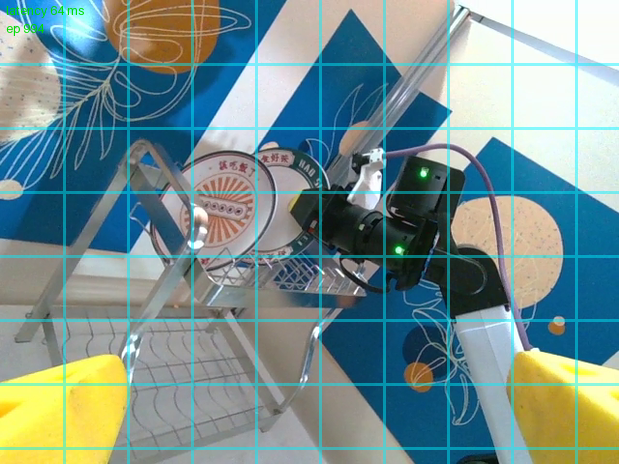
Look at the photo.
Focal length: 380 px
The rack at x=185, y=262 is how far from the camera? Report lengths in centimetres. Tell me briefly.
That's 41.1cm.
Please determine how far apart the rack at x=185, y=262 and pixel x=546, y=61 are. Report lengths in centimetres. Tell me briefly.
About 79.8cm, straight-line.
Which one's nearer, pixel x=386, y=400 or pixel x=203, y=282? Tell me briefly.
Pixel x=203, y=282 is nearer the lens.
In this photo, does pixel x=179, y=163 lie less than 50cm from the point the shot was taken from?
Nope.
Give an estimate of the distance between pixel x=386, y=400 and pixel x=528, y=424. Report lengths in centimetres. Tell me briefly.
Straight line: 82.1cm.
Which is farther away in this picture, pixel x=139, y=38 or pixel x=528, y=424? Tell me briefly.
Pixel x=139, y=38 sits farther back.
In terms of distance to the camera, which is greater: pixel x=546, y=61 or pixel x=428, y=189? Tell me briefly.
Pixel x=546, y=61 is the farther one.
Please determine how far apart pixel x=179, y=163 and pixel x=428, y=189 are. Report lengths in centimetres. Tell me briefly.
Roughly 46.8cm in a straight line.
